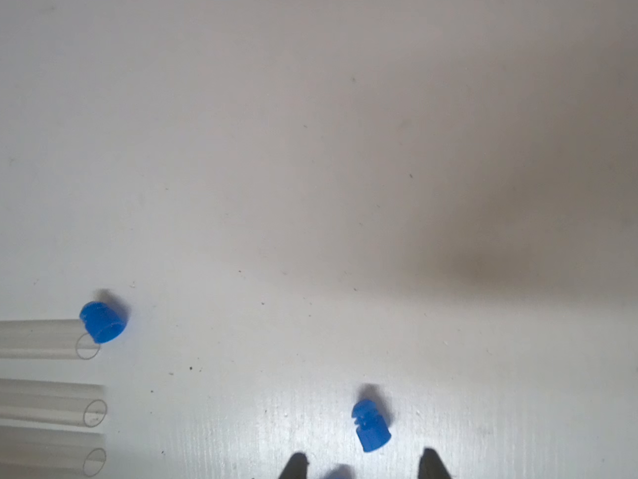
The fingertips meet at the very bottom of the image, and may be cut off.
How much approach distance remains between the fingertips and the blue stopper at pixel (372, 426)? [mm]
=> Around 56 mm forward.
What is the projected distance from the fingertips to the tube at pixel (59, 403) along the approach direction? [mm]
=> About 92 mm.
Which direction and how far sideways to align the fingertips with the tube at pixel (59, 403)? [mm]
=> It's 190 mm left.
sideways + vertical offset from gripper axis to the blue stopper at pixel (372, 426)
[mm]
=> The gripper should go 7 mm right and 46 mm down.
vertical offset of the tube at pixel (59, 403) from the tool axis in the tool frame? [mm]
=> For the arm to point straight at the tube at pixel (59, 403), its up/down shift in gripper coordinates is 70 mm down.
